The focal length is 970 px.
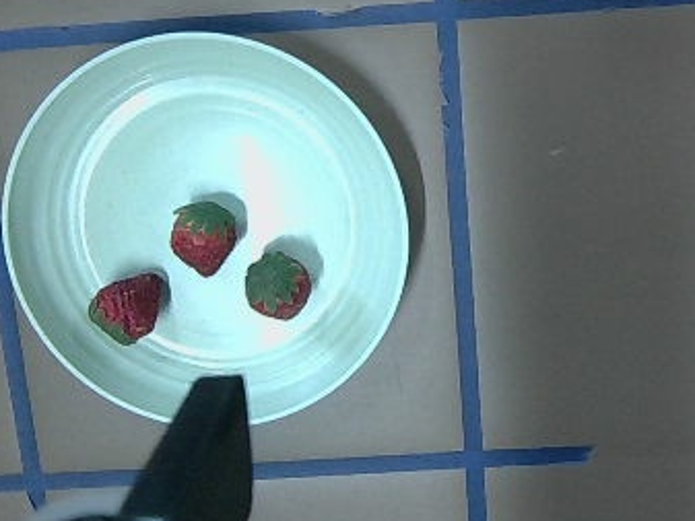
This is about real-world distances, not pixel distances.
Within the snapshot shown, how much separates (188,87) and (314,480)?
221 millimetres

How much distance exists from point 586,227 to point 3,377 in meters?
0.320

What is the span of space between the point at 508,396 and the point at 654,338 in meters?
0.083

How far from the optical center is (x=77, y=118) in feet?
1.602

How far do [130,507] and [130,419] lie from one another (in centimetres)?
44.1

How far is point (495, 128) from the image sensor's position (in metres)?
0.475

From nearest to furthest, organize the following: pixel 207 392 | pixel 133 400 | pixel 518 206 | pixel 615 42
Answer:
pixel 207 392
pixel 615 42
pixel 518 206
pixel 133 400

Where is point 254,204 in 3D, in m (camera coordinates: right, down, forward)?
(-0.047, -0.029, 0.500)

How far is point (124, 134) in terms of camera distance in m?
0.496

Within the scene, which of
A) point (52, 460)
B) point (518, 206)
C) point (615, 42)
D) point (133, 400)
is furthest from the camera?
point (52, 460)

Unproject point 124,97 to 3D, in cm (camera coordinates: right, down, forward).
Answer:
(-10.9, -8.1, 48.6)

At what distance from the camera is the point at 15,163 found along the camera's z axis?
1.592ft

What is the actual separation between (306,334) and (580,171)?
6.46 inches

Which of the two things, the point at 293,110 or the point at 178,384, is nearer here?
the point at 293,110

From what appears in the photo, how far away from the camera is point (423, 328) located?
0.509 metres

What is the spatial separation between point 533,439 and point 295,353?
0.134 m

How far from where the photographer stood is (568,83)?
463 mm

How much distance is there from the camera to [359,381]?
0.523m

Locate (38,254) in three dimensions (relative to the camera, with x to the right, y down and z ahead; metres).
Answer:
(-0.154, -0.004, 0.509)

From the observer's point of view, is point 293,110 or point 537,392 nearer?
point 293,110

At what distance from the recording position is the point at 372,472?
53.6 cm

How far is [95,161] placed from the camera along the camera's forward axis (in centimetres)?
50.0

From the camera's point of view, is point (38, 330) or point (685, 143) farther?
point (38, 330)
